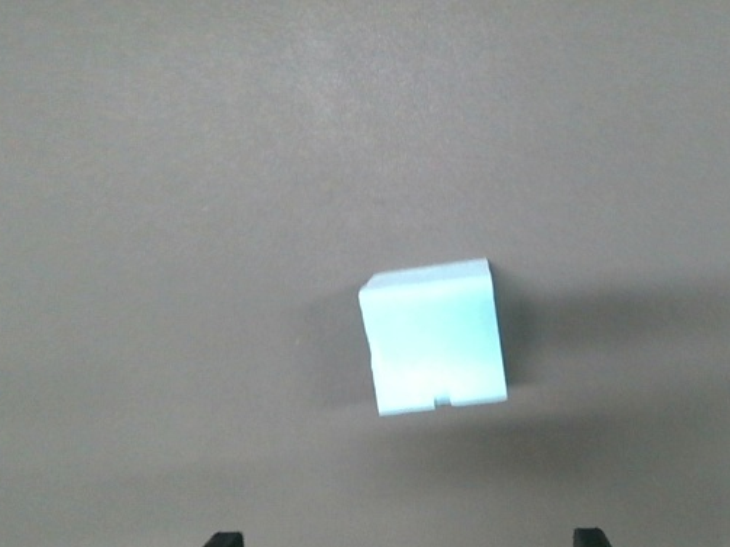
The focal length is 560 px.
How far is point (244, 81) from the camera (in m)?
0.28
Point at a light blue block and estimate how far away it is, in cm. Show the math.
Pixel: (431, 318)
Opposite edges: (371, 345), (496, 329)
Size in the image = √((496 − 371)² + (345 − 329)²) = 126 px
Real size ≈ 5.7 cm
Distance = focal length × real size / size in the image = 560 × 5.7 / 126 = 25.3 cm
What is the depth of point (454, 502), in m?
0.34
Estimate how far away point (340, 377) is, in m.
0.32
